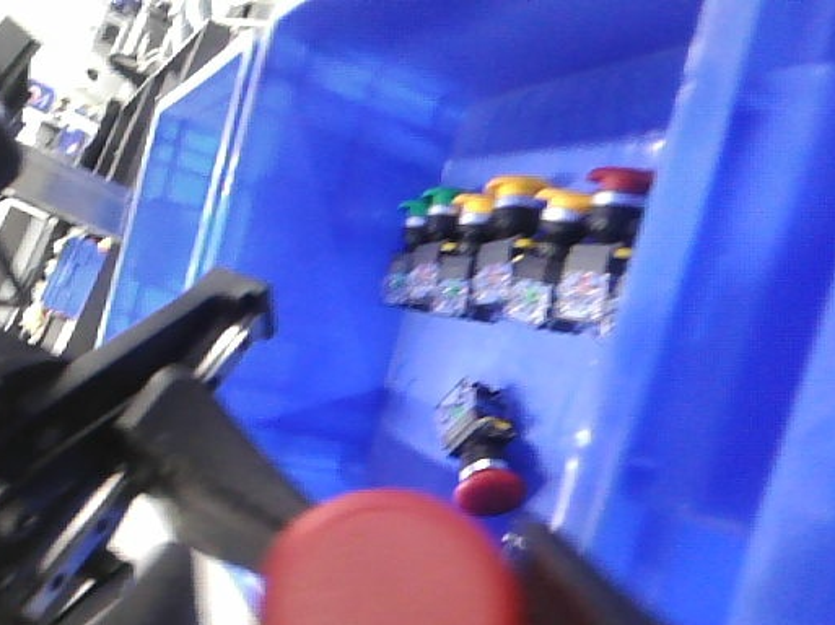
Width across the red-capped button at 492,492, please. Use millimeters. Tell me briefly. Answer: About 39mm, judging by the image.
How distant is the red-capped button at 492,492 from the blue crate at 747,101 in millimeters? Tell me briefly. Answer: Close to 299mm.
